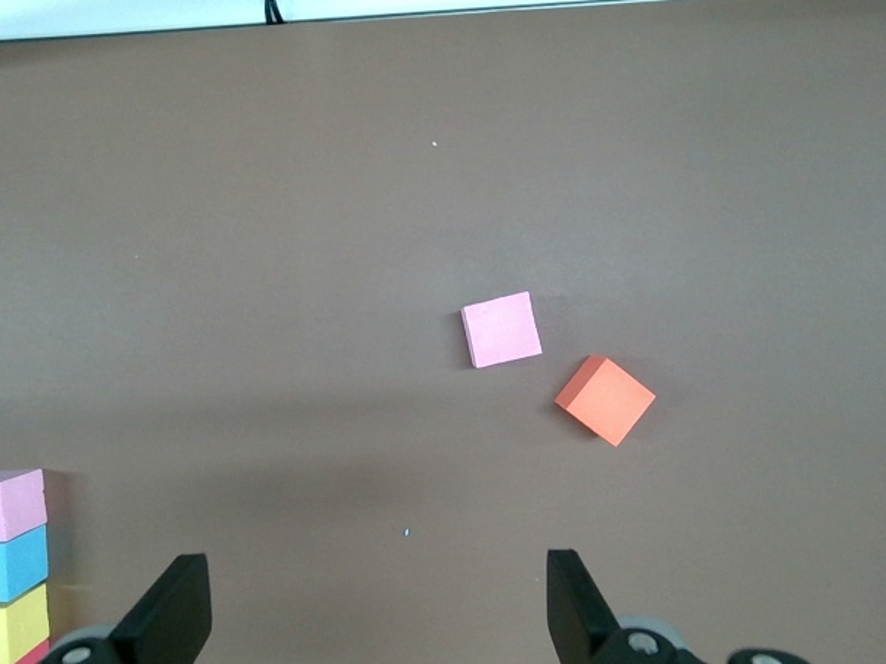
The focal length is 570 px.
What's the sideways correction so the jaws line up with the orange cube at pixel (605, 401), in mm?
192mm right
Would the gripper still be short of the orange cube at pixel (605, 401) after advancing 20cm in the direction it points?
yes
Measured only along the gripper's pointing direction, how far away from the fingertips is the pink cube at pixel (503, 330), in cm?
~38.2cm
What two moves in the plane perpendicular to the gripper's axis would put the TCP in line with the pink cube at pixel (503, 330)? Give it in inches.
3.8in right, then 1.4in up
